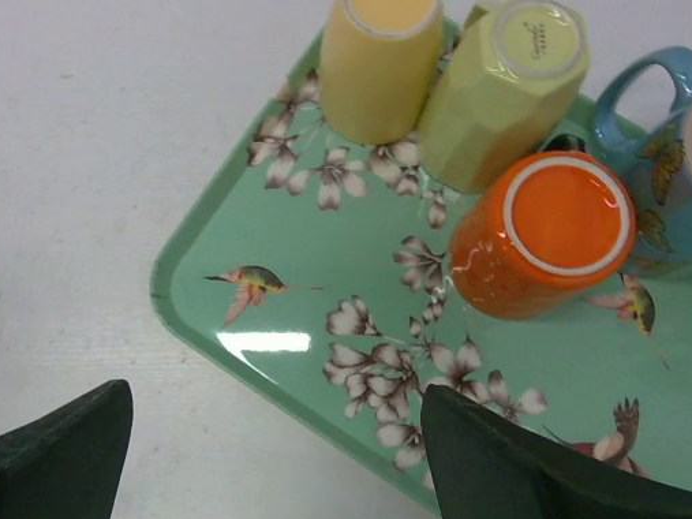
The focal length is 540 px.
Operator: If you stood in front of the camera looking at it, would the mug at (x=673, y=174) be on your left? Format: JSON
Robot: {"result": "yes"}
Operator: Rotate the picture so its left edge becomes the top. Is the orange cup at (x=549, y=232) now below or above the mug? Format: JSON
Robot: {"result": "above"}
Operator: If an object at the centre and the orange cup were listed from left to right, would the orange cup be listed after or before the centre object? Format: JSON
Robot: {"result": "after"}
